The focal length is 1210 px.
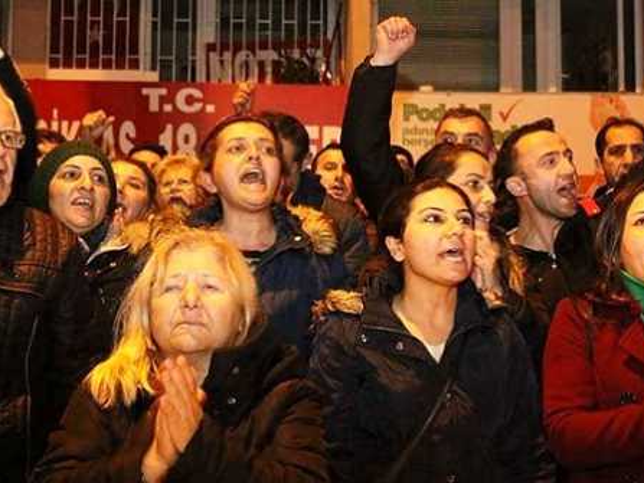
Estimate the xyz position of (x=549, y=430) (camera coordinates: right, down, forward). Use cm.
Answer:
(66, 55, 348)

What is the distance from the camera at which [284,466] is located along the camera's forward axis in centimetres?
299

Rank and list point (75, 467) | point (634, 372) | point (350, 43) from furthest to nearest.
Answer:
point (350, 43), point (634, 372), point (75, 467)

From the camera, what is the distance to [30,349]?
364cm

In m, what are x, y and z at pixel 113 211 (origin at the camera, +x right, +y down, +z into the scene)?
(-0.84, -0.12, 4.86)

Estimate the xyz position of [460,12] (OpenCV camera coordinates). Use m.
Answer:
(1.30, -2.15, 11.30)

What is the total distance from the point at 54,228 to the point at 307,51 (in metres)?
7.49

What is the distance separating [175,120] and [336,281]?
4276mm

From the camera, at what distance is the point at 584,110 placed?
8867mm

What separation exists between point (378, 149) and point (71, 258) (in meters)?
1.29

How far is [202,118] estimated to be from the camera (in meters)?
8.30

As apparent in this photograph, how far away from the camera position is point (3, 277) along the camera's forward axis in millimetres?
3598

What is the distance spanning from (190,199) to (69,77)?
5.69 metres

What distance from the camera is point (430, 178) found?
14.2 ft

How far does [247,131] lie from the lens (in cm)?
445

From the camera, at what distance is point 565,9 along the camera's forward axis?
11425 millimetres

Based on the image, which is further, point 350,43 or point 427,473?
point 350,43

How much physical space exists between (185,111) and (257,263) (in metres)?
4.26

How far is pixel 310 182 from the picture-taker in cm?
531

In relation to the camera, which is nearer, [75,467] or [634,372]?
[75,467]

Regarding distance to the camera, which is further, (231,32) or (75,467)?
(231,32)

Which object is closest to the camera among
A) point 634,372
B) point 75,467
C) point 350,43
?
point 75,467

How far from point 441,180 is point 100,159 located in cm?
148
